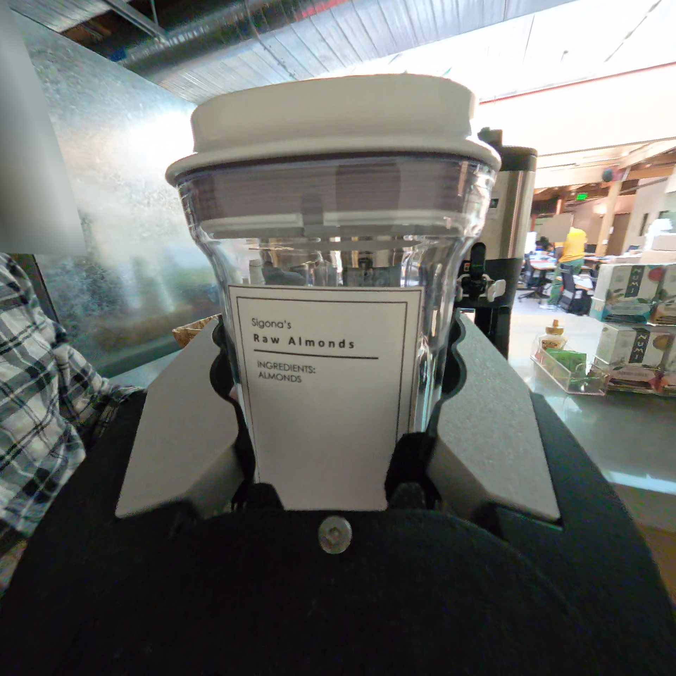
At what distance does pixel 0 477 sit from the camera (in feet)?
1.214

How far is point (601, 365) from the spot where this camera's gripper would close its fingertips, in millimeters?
813

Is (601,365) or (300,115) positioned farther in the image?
(601,365)

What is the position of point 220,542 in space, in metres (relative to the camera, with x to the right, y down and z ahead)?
(-0.020, 0.035, 0.048)

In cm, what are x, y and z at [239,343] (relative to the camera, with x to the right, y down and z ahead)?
(-3.4, 0.2, 9.8)

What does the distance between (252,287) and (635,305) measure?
3.001ft

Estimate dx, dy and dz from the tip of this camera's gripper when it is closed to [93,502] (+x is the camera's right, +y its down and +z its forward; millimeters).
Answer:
(-50, 48, -95)

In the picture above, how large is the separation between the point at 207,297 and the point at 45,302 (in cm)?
56.8

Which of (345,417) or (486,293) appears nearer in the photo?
(345,417)

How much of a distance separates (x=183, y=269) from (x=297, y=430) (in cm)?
127.6

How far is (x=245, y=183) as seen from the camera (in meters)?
0.075

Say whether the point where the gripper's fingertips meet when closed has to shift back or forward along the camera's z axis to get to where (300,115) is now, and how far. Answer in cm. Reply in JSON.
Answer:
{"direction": "back", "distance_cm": 8.5}

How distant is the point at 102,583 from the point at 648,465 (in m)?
0.683

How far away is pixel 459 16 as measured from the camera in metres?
1.546

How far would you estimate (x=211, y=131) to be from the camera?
7.5cm

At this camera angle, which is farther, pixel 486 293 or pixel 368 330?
pixel 486 293

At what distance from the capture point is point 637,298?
2.136 ft

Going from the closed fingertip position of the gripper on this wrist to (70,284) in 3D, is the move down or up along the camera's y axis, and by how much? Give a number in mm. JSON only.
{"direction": "up", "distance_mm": 140}

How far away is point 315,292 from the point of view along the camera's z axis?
0.277 ft

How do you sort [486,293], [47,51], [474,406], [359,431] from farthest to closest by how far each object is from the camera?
[47,51] → [486,293] → [359,431] → [474,406]

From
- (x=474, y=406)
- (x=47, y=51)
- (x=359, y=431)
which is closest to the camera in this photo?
(x=474, y=406)

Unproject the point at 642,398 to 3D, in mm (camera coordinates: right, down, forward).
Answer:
(671, 134, 625)

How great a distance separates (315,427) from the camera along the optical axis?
0.102 m

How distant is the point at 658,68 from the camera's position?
4.901 metres

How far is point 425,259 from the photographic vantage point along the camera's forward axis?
0.276ft

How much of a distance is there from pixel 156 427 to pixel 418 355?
0.079 metres

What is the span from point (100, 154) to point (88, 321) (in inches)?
20.06
